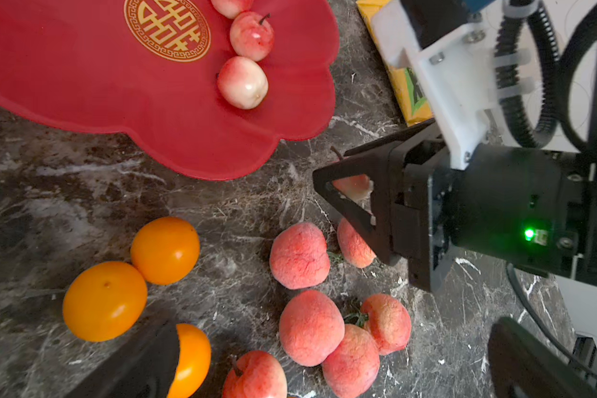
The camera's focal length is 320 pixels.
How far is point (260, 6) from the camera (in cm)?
29.0
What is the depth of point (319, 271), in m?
0.21
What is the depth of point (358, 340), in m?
0.21
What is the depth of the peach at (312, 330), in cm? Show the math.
True span ~ 3.9 cm
Endpoints: (287, 305), (333, 351)
Span in the image = sqrt((333 - 287)**2 + (351 - 305)**2) = 65 px
Depth = focal length * true span / span in the image = 320 * 3.9 / 65 = 19.2 cm
